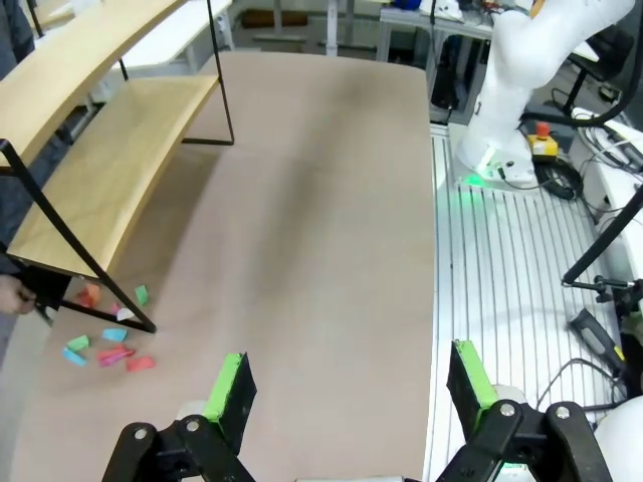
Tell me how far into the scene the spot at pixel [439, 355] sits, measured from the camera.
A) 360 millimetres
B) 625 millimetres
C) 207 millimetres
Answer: B
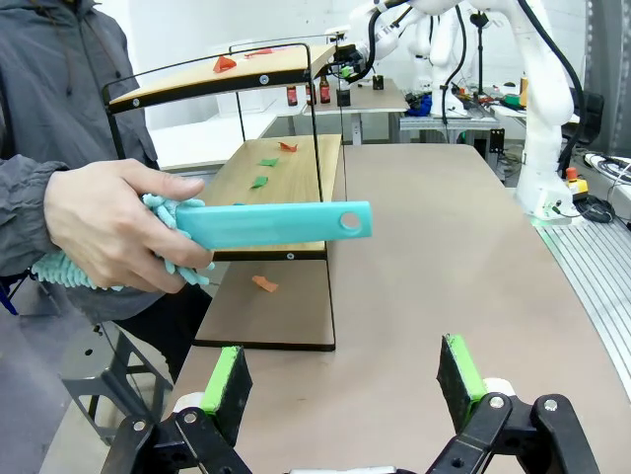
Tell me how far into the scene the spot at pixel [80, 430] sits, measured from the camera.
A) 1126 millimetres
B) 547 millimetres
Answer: A
